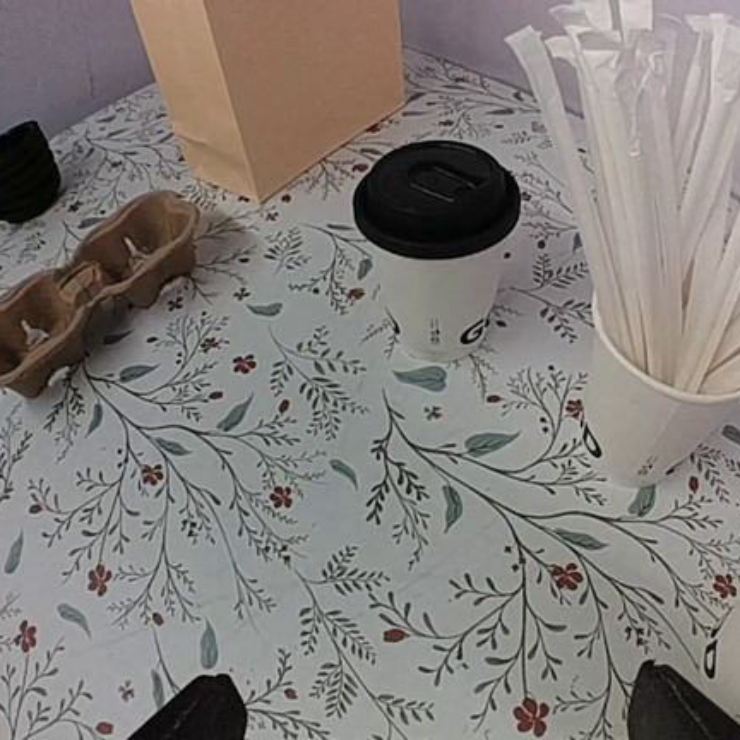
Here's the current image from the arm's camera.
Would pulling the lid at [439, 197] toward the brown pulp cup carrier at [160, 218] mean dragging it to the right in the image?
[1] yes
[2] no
[2]
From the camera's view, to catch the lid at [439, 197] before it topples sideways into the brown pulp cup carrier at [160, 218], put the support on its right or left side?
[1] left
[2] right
[1]
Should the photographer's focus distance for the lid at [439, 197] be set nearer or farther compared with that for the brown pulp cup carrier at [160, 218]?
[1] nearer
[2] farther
[1]
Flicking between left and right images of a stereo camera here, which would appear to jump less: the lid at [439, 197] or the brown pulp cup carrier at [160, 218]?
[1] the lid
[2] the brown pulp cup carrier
[2]
